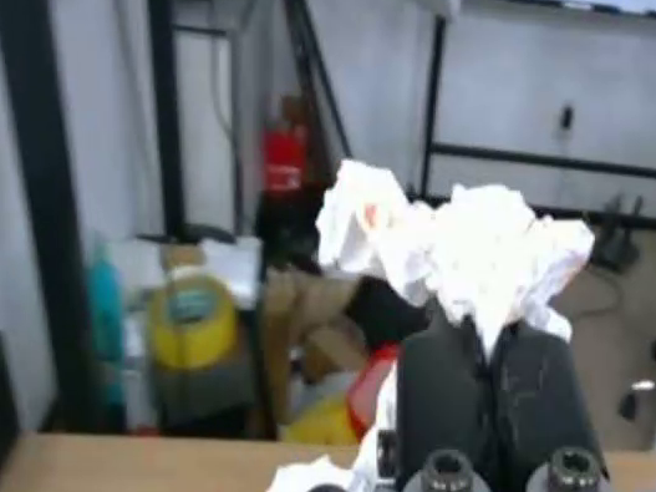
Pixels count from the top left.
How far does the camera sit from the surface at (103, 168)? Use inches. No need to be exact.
about 43 in
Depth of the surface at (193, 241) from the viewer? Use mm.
about 1324 mm
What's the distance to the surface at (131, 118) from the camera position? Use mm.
about 1223 mm
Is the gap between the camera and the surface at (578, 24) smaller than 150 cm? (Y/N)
N
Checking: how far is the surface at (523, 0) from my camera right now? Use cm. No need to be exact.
about 252 cm
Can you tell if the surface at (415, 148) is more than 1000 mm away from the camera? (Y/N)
Y
